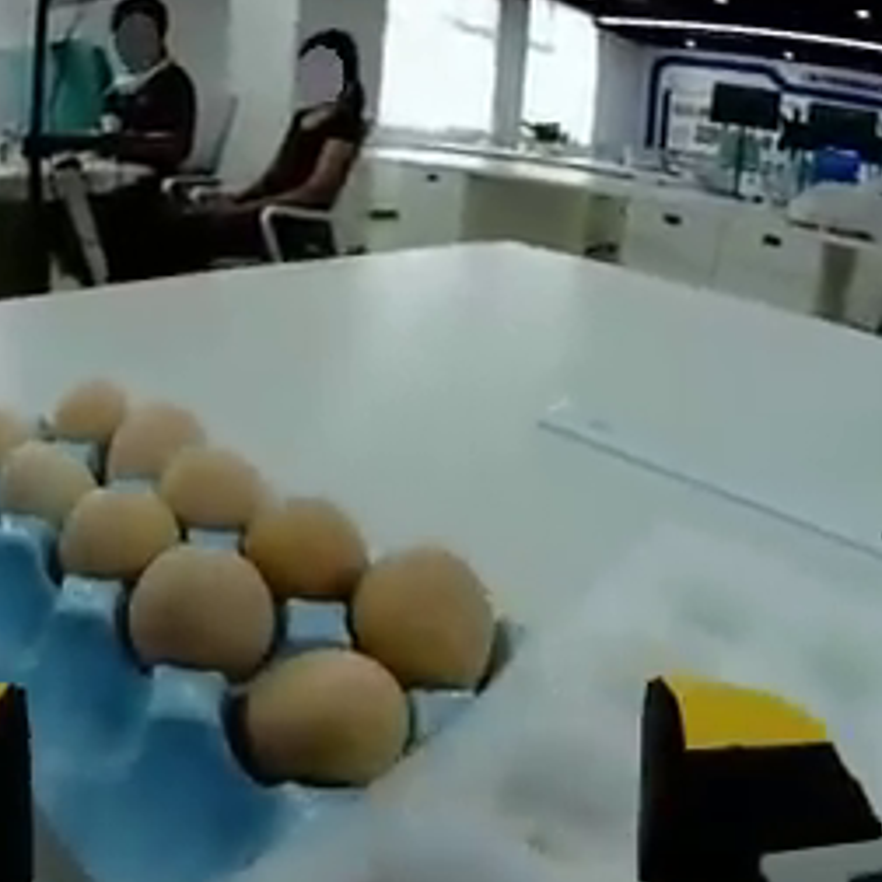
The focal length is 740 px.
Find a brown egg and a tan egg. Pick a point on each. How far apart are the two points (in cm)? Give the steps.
Brown egg: pixel (302, 544), depth ≈ 22.5 cm
Tan egg: pixel (201, 614), depth ≈ 18.7 cm
Gap in the image plane ≈ 2.8 cm
Depth gap = 22.5 - 18.7 = 3.8 cm
Distance = √(gap in the image plane² + depth gap²) = √(2.8² + 3.8²) = 4.7 cm
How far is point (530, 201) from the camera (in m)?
3.485
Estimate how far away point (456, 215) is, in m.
3.299
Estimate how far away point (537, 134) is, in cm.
589.4
